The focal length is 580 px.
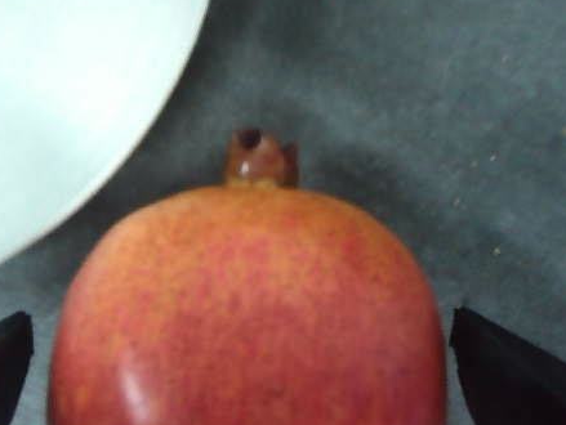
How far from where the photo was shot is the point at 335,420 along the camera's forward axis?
84mm

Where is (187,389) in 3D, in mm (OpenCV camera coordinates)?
(-14, 25, 83)

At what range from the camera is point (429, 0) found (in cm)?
15.6

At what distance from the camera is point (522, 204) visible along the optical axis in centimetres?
15.6

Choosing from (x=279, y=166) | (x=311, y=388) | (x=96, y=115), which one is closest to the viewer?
(x=311, y=388)

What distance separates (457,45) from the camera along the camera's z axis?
156 millimetres

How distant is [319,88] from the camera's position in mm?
155

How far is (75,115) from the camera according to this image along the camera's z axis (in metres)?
0.146

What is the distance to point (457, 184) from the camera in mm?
156

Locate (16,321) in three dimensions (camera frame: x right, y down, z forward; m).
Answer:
(-0.053, 0.022, 0.114)

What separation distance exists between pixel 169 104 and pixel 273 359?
91 mm

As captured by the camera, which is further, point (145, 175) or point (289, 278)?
point (145, 175)

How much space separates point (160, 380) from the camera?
0.084m

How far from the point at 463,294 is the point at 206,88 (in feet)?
0.283

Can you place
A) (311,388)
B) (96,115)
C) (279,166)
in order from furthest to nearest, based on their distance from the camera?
(96,115), (279,166), (311,388)

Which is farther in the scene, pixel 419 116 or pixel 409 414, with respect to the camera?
pixel 419 116

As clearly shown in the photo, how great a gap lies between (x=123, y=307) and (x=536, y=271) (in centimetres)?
11.1

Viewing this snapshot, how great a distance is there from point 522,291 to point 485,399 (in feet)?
0.187

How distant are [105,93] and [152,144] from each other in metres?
0.019

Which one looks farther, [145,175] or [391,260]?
[145,175]

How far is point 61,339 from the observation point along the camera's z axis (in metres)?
0.097

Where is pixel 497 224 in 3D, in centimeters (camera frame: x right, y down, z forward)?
(5.5, 0.3, 15.6)

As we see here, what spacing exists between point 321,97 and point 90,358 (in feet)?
0.308
